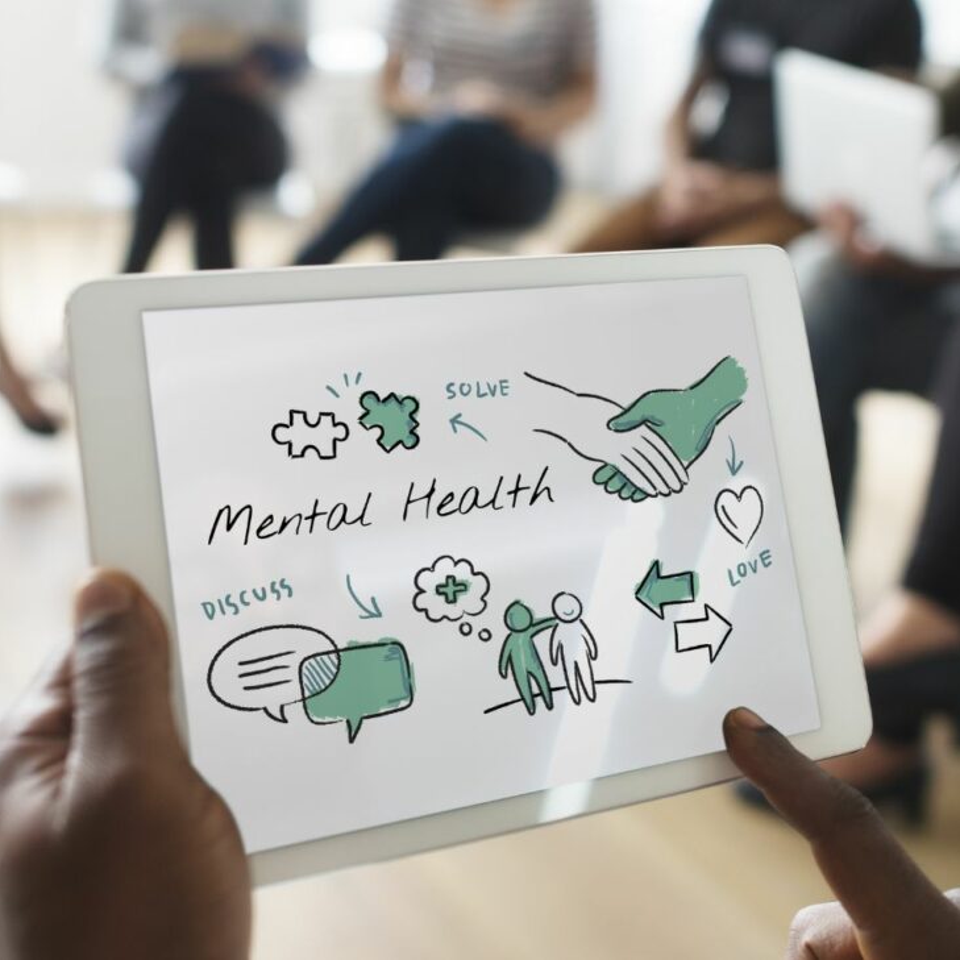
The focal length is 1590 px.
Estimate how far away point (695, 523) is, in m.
0.518
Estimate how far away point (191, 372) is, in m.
0.472
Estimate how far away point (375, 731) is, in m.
0.482
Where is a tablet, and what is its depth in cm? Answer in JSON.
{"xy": [469, 533], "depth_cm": 49.8}
